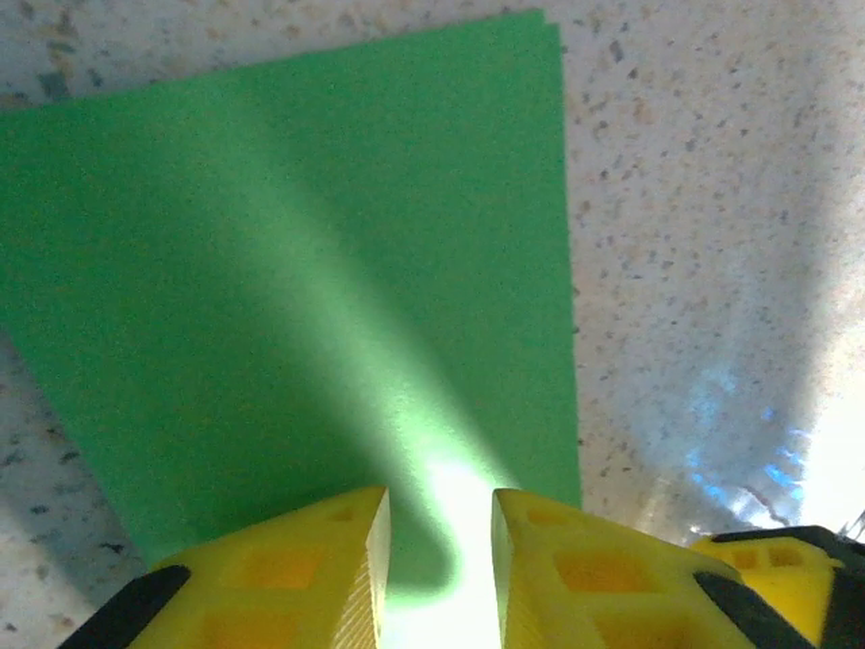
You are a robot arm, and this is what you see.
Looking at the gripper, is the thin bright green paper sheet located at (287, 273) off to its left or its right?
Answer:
Left
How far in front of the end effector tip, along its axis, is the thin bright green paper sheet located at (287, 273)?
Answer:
Roughly 0.6 centimetres
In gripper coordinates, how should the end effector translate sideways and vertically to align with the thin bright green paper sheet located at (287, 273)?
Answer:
2.3 centimetres to the left and 4.4 centimetres up
